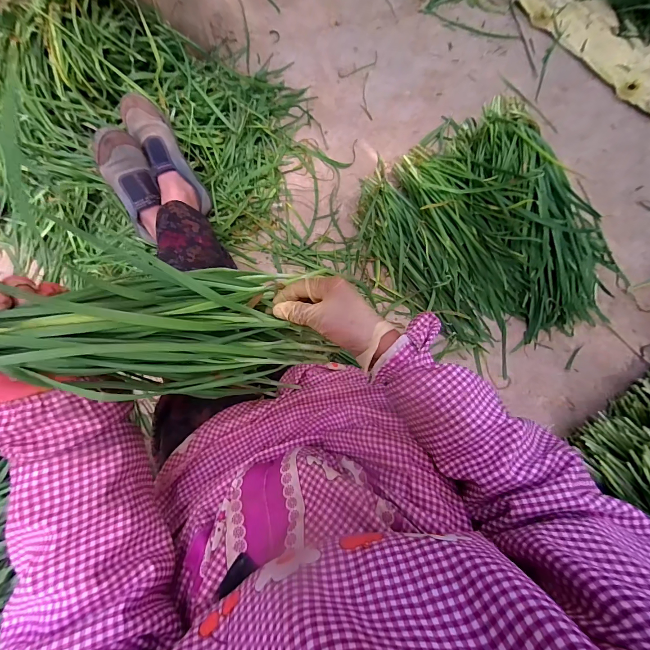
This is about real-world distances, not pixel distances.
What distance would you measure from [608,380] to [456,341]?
1.049ft

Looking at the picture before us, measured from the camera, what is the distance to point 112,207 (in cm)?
71.6

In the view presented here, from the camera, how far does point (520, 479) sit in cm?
27.6

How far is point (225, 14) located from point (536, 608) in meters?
1.29

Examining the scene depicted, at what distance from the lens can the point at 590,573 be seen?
0.628 ft

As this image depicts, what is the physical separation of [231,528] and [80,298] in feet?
0.80

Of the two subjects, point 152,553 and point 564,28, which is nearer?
point 152,553

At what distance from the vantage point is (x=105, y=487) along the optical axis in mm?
269

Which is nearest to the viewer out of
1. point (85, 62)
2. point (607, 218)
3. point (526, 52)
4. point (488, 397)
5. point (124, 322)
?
point (124, 322)

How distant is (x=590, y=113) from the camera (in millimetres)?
810

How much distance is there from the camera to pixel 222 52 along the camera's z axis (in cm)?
85.6

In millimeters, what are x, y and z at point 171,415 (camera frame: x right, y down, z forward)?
(-204, 121, 428)

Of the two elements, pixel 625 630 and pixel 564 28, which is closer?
pixel 625 630

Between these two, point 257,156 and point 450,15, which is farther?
point 450,15

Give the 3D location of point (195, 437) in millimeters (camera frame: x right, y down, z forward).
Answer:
(-159, 139, 397)

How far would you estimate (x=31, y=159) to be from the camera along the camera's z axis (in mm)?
662

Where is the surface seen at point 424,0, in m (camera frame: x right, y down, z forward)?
(0.277, -0.903, 0.893)

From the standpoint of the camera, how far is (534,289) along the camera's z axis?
65.0 cm

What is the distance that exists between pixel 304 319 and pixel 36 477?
9.94 inches

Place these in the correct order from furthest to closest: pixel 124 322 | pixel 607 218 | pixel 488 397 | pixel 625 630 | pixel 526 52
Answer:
pixel 526 52 > pixel 607 218 > pixel 488 397 > pixel 124 322 > pixel 625 630

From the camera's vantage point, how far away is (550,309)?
0.65 metres

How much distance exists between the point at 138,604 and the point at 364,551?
0.18 metres

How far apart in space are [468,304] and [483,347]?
9.7 centimetres
